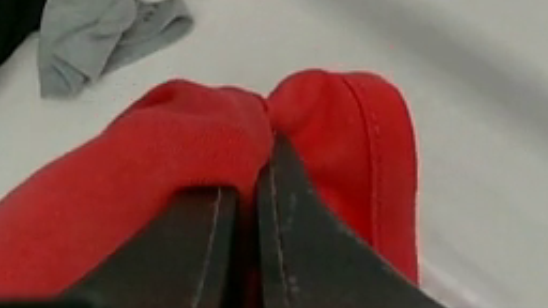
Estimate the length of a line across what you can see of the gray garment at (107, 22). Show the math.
Actual span ≈ 10.8 cm
Edge pixels: (41, 22), (191, 22)
Apparent span = 191 − 41 = 150 px
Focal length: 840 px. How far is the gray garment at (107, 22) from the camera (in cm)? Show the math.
Distance from the camera = focal length × actual span / apparent span = 840 × 10.8 / 150 = 60.5 cm
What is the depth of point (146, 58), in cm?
60.3
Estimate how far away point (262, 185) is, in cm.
11.7
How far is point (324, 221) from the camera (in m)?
0.102
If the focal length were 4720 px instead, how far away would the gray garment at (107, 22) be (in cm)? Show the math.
Distance from the camera = focal length × actual span / apparent span = 4720 × 10.8 / 150 = 339.8 cm
